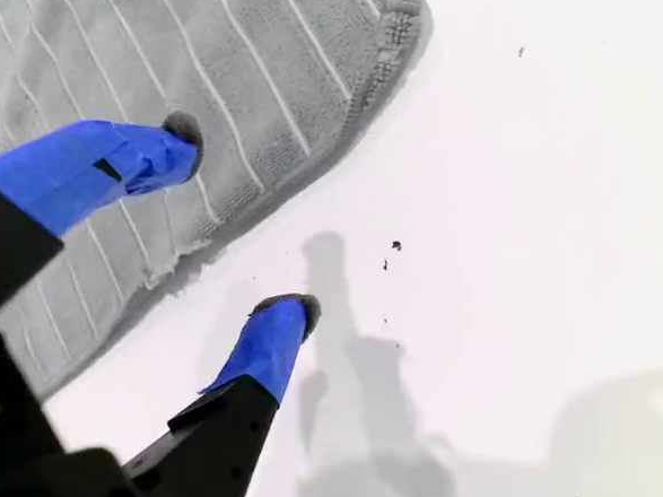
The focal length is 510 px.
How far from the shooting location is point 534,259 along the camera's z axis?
0.528ft

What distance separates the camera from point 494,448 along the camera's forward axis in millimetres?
163

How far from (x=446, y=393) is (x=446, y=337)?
0.019 metres

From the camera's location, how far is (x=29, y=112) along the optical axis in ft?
1.025

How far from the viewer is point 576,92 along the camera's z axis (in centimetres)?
15.8

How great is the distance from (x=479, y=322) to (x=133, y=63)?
0.707 feet

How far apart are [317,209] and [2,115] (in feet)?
0.816

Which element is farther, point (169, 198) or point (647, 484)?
point (169, 198)

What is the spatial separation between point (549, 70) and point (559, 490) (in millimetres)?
129

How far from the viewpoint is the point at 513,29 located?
0.170 m

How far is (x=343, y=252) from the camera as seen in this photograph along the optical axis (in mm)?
196

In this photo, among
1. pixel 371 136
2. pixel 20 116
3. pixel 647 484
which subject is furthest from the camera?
pixel 20 116

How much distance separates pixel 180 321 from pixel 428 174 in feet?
0.437

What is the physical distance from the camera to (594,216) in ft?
0.502

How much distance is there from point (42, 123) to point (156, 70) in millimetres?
100

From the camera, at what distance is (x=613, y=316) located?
0.148 m

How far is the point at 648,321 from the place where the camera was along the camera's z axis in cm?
14.4

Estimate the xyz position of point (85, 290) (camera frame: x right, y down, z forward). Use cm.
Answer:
(-13.0, 2.2, 27.3)

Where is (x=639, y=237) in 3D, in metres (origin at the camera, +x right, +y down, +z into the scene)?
(0.089, -0.003, 0.147)

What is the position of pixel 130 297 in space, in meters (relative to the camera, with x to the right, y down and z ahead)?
(-0.100, 0.024, 0.256)

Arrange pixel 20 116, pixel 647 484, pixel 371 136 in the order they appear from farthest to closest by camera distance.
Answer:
pixel 20 116 → pixel 371 136 → pixel 647 484

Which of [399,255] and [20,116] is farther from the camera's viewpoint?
[20,116]

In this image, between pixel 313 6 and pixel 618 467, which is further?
pixel 313 6
